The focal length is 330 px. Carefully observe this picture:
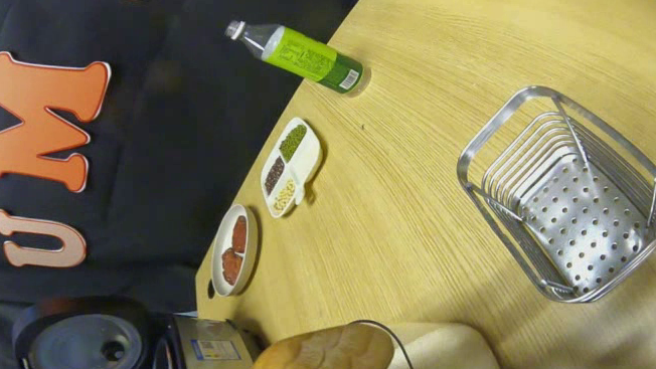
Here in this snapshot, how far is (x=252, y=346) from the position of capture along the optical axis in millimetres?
393

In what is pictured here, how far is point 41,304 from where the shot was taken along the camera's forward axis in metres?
0.270

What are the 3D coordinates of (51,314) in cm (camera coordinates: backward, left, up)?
(-26.4, 34.2, -17.0)

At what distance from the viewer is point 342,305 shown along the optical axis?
351 mm

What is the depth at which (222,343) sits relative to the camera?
14.54 inches

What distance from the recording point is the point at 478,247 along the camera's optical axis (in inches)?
9.50

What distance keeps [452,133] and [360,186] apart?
0.467ft

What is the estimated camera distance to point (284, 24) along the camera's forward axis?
23.27 inches

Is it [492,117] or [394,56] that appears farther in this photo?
[394,56]

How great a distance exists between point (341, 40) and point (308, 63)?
21.8 cm

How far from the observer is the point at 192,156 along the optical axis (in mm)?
713

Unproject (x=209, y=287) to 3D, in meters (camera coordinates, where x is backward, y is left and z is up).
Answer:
(-0.785, 0.313, -0.306)

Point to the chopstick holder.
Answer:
[564, 194]

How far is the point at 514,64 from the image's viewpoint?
253 millimetres

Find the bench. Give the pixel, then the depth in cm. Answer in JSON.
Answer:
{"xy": [439, 199], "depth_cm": 29.4}

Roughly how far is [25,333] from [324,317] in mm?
401

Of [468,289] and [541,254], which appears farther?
[468,289]

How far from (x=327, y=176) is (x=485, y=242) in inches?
10.79

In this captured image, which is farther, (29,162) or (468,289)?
(29,162)
